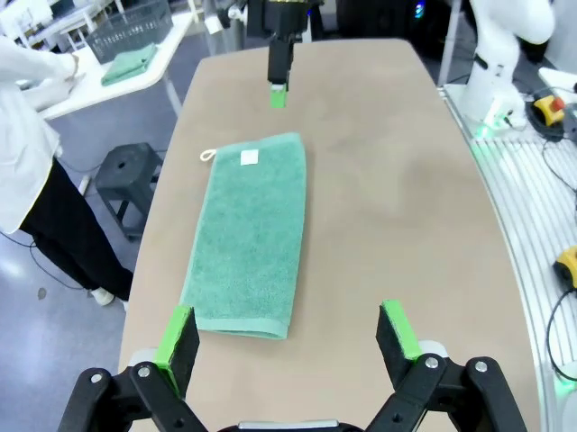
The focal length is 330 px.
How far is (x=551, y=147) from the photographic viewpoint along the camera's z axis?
700 mm

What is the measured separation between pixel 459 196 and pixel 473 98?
0.422 m

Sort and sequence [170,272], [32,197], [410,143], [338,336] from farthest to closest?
[32,197] → [410,143] → [170,272] → [338,336]

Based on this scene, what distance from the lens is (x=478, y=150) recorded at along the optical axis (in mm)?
718

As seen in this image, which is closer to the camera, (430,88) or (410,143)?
(410,143)

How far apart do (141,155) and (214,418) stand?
4.234 ft

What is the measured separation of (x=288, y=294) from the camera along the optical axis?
0.419m

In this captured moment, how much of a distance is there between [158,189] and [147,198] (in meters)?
0.873

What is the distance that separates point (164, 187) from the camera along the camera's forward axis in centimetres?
58.9

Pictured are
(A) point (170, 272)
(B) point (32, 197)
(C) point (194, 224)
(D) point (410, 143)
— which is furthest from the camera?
(B) point (32, 197)

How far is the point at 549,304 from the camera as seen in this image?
0.492m

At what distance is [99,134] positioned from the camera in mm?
2242

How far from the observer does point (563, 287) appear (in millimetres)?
501

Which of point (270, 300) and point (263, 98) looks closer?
point (270, 300)

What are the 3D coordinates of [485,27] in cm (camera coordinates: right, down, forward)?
(47.3, -46.6, 57.5)

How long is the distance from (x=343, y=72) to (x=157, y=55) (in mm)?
646

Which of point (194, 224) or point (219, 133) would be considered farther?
point (219, 133)

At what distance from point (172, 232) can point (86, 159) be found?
2102mm

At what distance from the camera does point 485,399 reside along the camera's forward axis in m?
0.073

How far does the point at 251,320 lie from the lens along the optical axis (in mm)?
405

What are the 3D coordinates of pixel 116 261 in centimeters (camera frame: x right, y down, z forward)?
(-71.8, 16.4, 125.1)

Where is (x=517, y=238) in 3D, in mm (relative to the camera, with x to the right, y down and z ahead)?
(497, 35, 580)

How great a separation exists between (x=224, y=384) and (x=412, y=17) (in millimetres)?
2085
